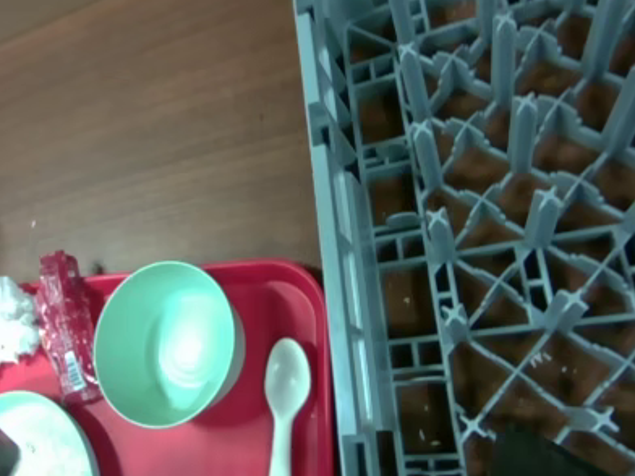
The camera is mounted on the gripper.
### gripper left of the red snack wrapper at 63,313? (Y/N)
N

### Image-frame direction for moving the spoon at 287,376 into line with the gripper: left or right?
left

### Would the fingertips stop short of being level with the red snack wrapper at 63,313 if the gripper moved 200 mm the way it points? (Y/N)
Y

